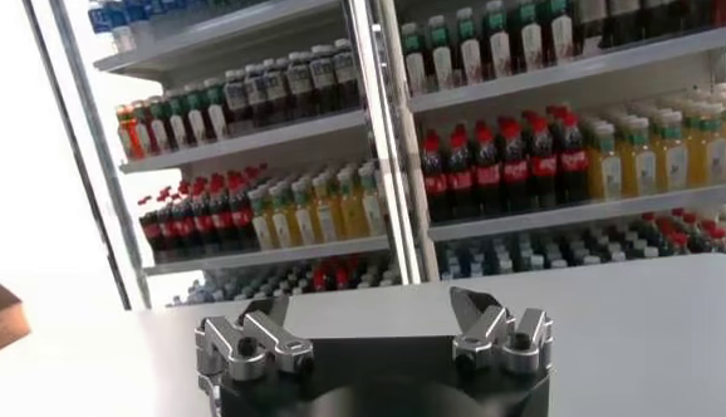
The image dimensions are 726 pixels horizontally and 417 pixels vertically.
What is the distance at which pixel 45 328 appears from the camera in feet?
2.717

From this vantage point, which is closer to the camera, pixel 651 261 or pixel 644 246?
pixel 651 261

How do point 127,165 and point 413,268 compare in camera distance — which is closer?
point 413,268

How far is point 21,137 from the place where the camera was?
2260 mm

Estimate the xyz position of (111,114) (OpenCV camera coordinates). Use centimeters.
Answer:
(-128.0, -47.5, 209.6)

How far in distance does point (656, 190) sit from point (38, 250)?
303.4 cm

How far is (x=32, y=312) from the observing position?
8.463 feet

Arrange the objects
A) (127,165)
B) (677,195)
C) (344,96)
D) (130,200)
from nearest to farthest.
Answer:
1. (677,195)
2. (344,96)
3. (127,165)
4. (130,200)

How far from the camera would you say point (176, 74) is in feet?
5.446

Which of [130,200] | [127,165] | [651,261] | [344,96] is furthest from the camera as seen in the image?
[130,200]

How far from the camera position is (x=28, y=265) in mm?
2496

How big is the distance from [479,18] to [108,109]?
74.13 inches

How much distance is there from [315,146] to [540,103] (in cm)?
77.7

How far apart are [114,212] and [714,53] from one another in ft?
8.491

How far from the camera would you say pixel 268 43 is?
4.801ft

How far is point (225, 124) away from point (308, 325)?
898 mm

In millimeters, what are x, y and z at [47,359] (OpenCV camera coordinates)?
(-524, 251, 680)

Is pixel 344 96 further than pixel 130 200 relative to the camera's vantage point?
No

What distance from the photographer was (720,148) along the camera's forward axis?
0.973 m

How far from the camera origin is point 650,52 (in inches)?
38.35

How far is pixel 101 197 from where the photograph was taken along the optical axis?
2.232 meters

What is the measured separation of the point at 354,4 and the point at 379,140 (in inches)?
12.67

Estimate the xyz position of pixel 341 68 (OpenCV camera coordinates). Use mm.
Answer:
(-63, -400, 1192)
